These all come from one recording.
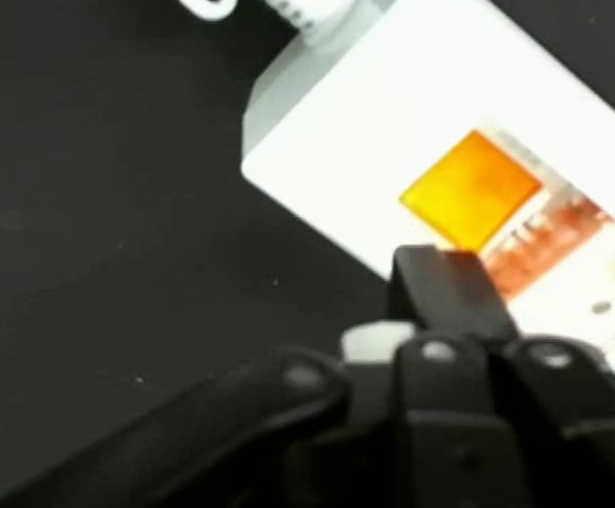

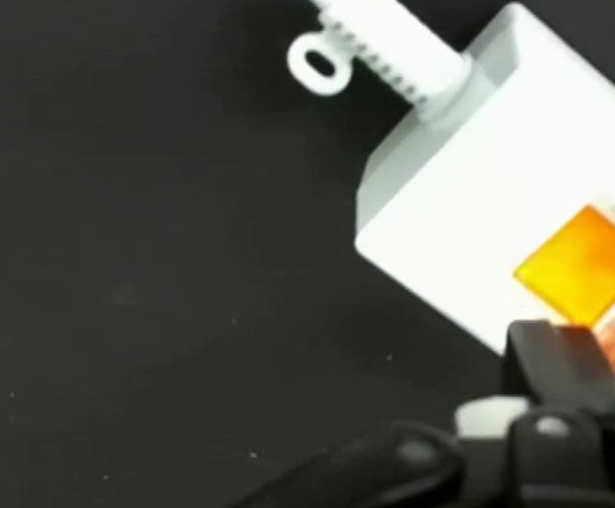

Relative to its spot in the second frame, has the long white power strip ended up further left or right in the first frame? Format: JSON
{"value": "left"}
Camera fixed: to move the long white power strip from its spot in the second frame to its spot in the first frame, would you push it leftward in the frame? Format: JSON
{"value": "yes"}
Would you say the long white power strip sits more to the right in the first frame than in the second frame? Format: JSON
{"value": "no"}
